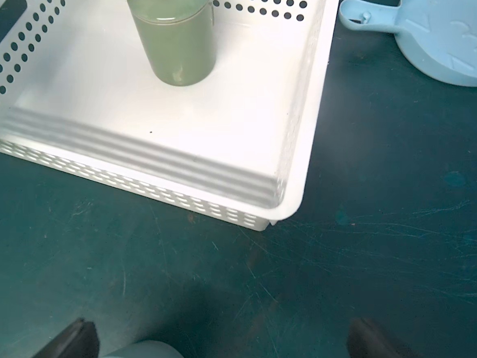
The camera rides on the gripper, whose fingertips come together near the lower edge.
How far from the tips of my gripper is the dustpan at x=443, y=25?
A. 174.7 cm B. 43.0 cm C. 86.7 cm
B
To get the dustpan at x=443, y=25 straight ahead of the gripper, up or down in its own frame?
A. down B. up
B
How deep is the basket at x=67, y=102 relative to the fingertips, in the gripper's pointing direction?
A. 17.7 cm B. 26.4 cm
B
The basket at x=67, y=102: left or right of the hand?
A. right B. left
B
